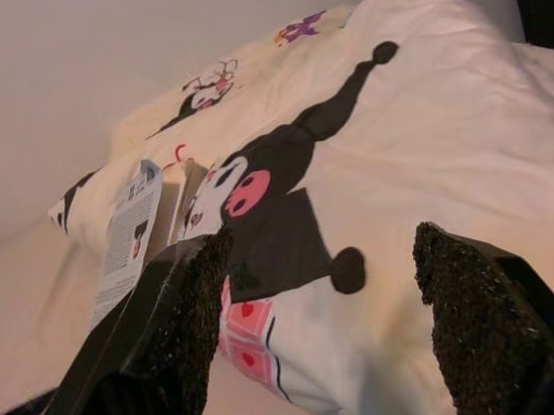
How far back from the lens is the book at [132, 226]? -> 381 millimetres.
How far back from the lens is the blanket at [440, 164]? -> 177 millimetres.
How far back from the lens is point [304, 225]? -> 208 millimetres.
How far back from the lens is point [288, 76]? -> 399 millimetres.
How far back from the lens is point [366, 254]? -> 169 millimetres.
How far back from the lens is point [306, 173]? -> 242 millimetres.
